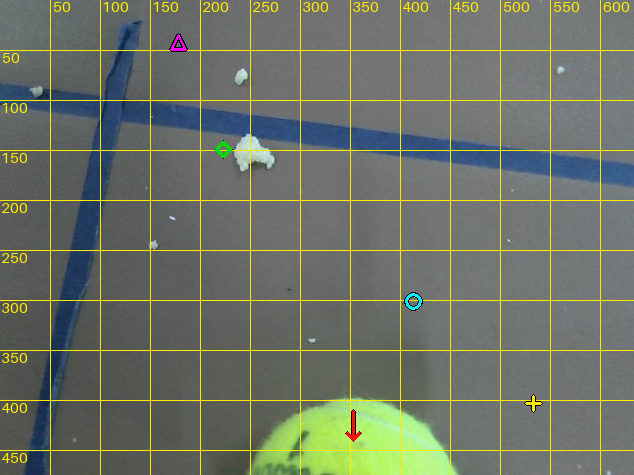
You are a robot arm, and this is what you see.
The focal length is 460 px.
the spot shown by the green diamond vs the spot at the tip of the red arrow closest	the spot at the tip of the red arrow
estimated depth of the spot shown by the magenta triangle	197 mm
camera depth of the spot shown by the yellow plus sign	180 mm
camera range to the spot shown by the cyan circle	184 mm
